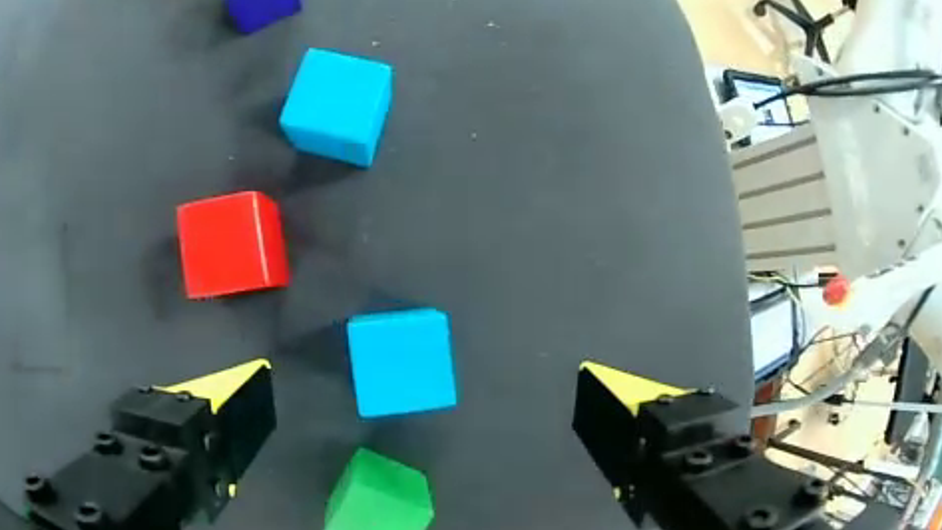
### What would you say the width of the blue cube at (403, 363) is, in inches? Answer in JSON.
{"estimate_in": 1.2}

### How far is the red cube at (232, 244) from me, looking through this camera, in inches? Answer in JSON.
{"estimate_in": 4.8}

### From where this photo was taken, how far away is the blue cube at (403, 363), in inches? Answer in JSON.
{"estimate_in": 4.8}

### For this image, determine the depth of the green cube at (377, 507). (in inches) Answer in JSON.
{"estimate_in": 4.5}

